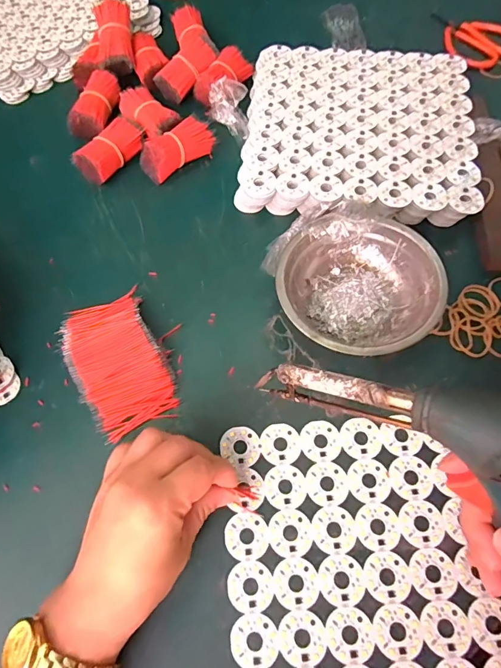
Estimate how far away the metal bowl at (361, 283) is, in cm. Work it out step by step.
Endpoints: (274, 284), (448, 284)
Physical span ≈ 14.5 cm
Span in pixels = 448 − 274 = 174 px
Focal length ≈ 420 px
Depth = focal length × physical span / span in pixels = 420 × 14.5 / 174 = 35.0 cm
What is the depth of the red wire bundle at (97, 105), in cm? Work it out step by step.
Endpoints: (112, 73), (76, 137)
Physical span ≈ 8.0 cm
Span in pixels = √((112 − 76)² + (137 − 73)²) = 73 px
Depth = focal length × physical span / span in pixels = 420 × 8.0 / 73 = 46.0 cm
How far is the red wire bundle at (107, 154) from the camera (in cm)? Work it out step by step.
Endpoints: (82, 174), (138, 127)
Physical span ≈ 7.4 cm
Span in pixels = √((138 − 82)² + (174 − 127)²) = 73 px
Depth = focal length × physical span / span in pixels = 420 × 7.4 / 73 = 42.6 cm
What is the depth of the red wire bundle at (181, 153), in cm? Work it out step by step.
Endpoints: (142, 169), (210, 129)
Physical span ≈ 8.0 cm
Span in pixels = √((210 − 142)² + (169 − 129)²) = 79 px
Depth = focal length × physical span / span in pixels = 420 × 8.0 / 79 = 42.5 cm
